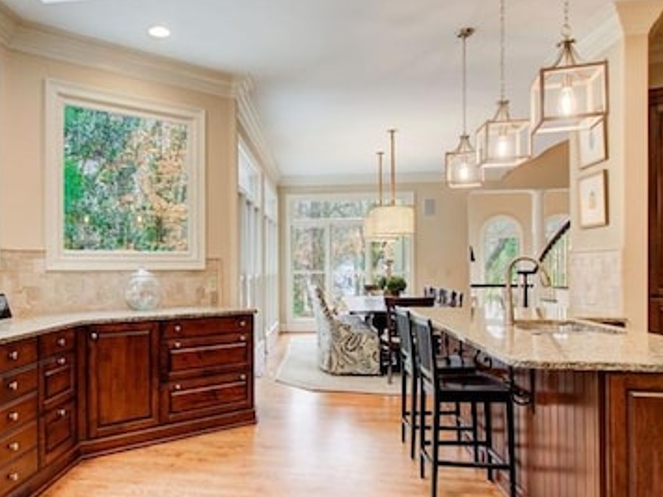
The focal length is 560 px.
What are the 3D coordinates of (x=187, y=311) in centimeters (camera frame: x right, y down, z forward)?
(-108, 47, 398)

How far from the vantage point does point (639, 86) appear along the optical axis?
411 cm

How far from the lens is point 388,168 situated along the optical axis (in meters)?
10.0

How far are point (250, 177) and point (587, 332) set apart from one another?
4851 mm

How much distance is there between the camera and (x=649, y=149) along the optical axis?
14.2 feet

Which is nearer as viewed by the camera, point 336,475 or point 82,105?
point 336,475

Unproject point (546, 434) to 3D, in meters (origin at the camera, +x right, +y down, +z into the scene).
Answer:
(0.94, 0.85, 2.71)

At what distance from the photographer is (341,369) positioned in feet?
20.7

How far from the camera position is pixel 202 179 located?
4.69 meters

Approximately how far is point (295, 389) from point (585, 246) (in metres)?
2.82

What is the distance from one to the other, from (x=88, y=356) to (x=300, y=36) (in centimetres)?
274

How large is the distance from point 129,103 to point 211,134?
30.9 inches

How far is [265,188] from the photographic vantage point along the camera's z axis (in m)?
8.57

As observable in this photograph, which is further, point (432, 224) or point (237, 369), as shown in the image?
point (432, 224)

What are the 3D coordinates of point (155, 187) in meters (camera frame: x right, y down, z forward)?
(-1.48, -0.52, 4.49)

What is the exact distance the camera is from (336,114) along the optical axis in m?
6.45

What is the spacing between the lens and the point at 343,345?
6282mm

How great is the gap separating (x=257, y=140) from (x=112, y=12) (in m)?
3.42

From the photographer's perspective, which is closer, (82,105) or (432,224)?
(82,105)

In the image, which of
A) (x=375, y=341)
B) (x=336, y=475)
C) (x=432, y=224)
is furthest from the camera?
(x=432, y=224)

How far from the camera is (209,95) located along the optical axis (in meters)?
4.84

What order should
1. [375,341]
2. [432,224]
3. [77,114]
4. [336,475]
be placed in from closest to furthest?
[336,475] < [77,114] < [375,341] < [432,224]

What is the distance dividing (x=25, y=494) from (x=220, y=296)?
2.44 meters
